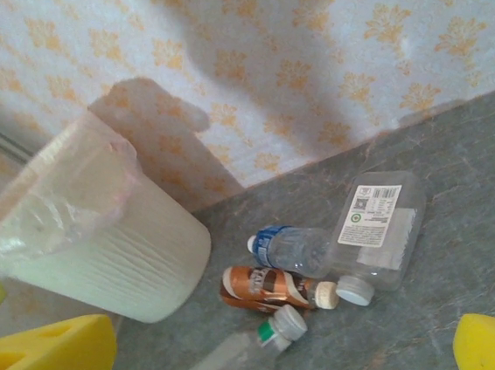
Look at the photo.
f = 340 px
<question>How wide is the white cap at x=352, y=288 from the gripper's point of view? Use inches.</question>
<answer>1.5 inches</answer>
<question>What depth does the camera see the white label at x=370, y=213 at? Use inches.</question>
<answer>16.1 inches</answer>
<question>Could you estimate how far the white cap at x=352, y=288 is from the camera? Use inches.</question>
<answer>14.7 inches</answer>
